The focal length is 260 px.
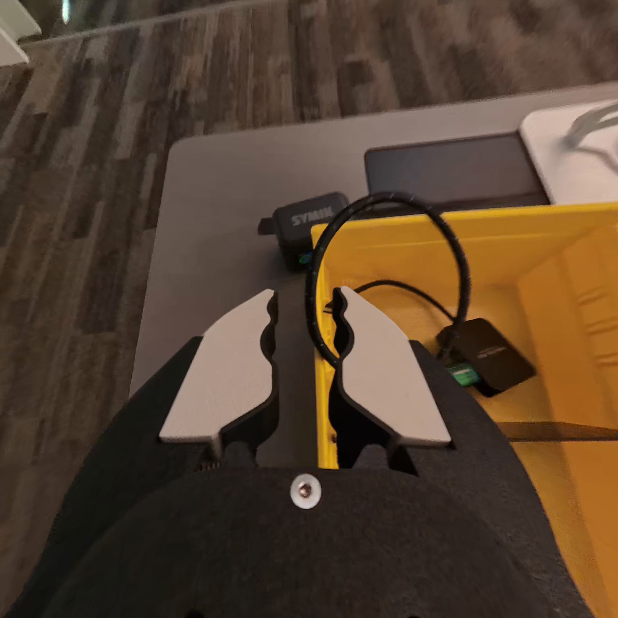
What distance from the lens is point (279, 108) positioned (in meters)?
1.422

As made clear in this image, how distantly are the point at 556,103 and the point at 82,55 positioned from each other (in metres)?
2.846

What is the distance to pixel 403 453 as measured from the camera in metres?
0.061

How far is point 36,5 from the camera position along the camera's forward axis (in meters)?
2.132

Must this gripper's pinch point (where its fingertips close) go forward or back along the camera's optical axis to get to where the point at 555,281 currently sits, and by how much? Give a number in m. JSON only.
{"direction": "forward", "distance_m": 0.075}

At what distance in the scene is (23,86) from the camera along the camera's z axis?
5.817 ft

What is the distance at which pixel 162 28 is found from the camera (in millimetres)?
1815

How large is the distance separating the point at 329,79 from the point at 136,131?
3.754 feet

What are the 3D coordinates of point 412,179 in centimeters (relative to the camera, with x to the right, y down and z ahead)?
(12.6, -15.7, 31.6)

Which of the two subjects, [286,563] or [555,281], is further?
[555,281]

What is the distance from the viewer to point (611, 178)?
0.932ft

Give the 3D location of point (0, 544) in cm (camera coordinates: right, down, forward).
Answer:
(-108.4, 82.9, 91.2)

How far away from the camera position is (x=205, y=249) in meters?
0.313

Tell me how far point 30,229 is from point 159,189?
709mm

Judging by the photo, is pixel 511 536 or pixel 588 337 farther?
pixel 588 337

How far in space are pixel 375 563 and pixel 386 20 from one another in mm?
2379

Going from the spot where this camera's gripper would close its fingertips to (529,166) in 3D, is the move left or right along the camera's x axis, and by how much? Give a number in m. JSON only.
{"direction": "right", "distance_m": 0.261}

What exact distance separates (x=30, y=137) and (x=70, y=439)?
184.1 centimetres

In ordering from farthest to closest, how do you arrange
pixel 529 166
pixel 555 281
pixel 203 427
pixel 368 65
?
pixel 368 65 → pixel 529 166 → pixel 555 281 → pixel 203 427

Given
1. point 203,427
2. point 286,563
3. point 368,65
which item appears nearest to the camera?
point 286,563

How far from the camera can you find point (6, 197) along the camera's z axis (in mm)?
1444

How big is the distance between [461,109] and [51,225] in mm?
1836

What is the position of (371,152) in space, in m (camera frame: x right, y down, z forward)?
(0.081, -0.203, 0.336)

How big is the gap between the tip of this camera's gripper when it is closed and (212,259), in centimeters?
20.5

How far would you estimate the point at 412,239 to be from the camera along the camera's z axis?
7.78 inches

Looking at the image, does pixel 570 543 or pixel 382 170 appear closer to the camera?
pixel 570 543

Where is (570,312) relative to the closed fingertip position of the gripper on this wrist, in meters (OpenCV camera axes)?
(0.211, 0.011, 0.064)
